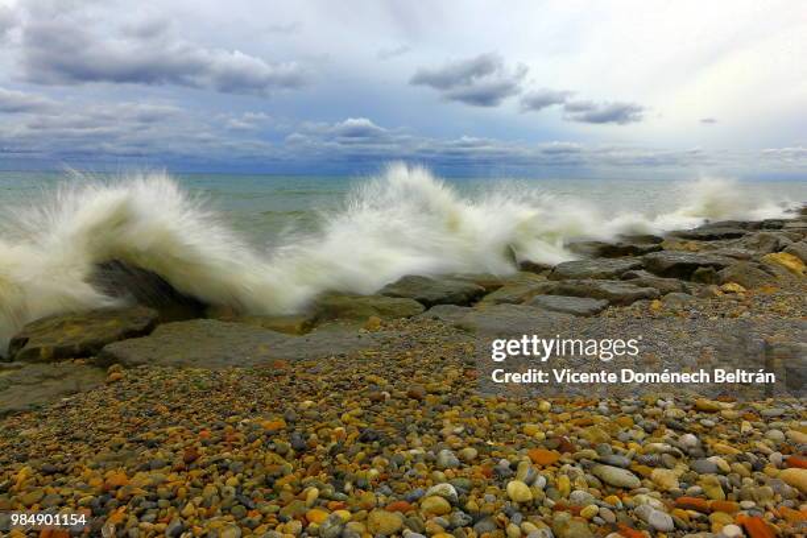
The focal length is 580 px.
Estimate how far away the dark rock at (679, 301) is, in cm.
538.7
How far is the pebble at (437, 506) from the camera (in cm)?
199.6
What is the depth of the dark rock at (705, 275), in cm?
687.9
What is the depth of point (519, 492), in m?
2.04
